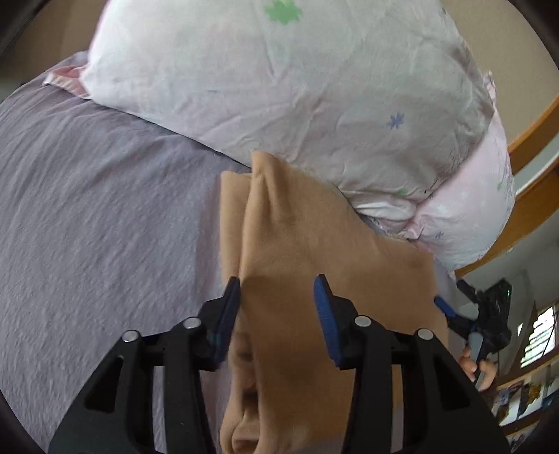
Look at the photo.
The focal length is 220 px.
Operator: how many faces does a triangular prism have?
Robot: five faces
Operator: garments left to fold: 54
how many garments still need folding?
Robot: there are 54 garments left to fold.
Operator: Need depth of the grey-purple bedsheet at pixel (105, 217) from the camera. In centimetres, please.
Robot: Close to 10.5 cm.
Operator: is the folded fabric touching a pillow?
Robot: yes, it's resting against one
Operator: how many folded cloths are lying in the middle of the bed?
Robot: there's one folded cloth in the middle of the bed.
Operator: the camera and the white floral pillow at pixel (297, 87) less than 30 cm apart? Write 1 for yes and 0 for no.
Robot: 1
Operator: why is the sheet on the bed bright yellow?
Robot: the sheet isn't yellow, it's a greyish purple.
